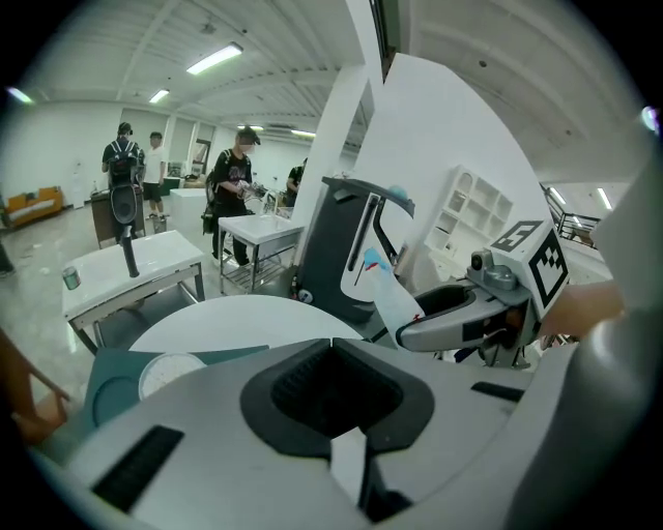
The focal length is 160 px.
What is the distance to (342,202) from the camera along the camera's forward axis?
1068 millimetres

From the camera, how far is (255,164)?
5279mm

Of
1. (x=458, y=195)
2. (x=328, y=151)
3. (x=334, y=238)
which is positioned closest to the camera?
(x=334, y=238)

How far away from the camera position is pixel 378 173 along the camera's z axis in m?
2.24

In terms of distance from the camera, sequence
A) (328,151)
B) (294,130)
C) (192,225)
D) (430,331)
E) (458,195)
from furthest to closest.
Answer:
(294,130) → (192,225) → (458,195) → (328,151) → (430,331)

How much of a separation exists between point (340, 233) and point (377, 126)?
2.28 meters

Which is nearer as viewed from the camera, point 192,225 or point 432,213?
point 432,213

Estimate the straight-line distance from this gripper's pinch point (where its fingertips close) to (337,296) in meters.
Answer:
1.26

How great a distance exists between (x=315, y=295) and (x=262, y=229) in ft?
2.42

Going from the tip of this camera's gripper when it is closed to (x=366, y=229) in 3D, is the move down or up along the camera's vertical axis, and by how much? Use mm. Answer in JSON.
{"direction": "up", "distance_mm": 295}

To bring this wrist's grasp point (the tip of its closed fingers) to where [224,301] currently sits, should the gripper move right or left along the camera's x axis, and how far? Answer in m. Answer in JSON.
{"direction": "left", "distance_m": 0.258}

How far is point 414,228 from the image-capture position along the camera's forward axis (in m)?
2.30

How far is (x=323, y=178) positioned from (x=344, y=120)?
37.96 inches

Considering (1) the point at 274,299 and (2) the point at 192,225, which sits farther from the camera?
(2) the point at 192,225

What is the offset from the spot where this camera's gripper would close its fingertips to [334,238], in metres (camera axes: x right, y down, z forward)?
(-0.008, -0.238, 1.065)

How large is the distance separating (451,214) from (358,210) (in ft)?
5.97

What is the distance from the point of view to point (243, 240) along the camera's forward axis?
1.13 meters

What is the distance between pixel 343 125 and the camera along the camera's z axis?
1377 millimetres

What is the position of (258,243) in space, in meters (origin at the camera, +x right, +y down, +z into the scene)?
(-0.560, -0.141, 1.085)

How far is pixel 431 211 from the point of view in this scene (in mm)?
2153

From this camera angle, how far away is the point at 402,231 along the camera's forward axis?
3.698 ft

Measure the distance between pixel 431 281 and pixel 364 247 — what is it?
1.986 feet

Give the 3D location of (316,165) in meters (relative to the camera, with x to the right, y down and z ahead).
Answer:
(-0.188, -1.048, 1.506)

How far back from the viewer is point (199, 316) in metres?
0.25

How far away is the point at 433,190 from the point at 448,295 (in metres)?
2.62

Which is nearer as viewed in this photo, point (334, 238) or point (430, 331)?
point (430, 331)

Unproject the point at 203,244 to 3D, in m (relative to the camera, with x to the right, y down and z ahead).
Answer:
(-2.182, -0.301, 2.158)
